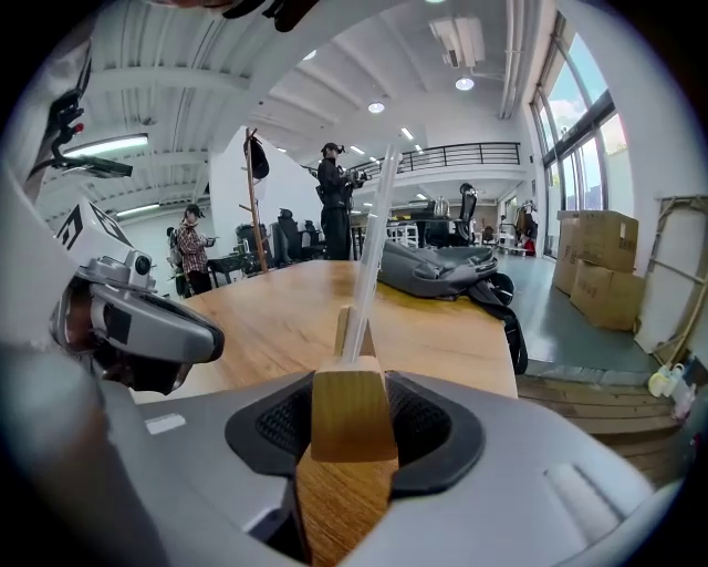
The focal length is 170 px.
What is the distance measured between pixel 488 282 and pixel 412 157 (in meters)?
6.264

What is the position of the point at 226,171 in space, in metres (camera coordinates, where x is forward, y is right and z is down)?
(2.140, -2.221, -2.044)

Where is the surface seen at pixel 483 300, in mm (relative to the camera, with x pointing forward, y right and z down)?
(294, 269, 25)

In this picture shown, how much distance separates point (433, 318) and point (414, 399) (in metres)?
0.242

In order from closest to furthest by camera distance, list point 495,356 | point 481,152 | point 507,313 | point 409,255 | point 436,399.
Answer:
point 436,399 → point 495,356 → point 507,313 → point 409,255 → point 481,152

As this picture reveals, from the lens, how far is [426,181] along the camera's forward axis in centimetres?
459.3

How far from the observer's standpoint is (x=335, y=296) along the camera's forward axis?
43.8cm

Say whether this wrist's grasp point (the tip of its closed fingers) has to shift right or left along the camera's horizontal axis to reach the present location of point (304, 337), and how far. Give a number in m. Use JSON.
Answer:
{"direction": "left", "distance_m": 0.075}

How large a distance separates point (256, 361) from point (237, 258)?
5.458 ft

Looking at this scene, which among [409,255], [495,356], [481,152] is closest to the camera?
[495,356]

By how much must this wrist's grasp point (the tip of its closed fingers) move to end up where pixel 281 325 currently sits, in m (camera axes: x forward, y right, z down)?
(0.206, -0.136, 0.020)

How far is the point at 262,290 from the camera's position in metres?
0.550

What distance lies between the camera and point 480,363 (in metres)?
0.172

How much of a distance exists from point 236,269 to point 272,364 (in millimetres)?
1669

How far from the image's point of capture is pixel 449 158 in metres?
3.990

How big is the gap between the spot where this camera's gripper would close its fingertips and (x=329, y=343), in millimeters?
148

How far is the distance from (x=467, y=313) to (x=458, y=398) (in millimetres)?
283

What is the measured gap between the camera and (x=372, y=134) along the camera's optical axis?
4340mm

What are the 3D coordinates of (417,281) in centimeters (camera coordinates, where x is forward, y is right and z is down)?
(35.3, 14.0, -1.4)

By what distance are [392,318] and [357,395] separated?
0.227 metres

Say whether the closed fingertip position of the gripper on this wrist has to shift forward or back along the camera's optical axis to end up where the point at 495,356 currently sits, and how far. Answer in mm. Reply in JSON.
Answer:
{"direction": "forward", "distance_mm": 70}

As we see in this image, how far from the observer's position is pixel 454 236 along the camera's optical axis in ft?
6.515

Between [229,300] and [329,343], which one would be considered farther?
[229,300]

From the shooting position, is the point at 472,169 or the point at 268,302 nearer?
the point at 268,302

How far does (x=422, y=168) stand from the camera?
453.8 centimetres

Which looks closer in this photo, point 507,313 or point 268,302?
point 507,313

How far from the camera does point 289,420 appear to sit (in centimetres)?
7.0
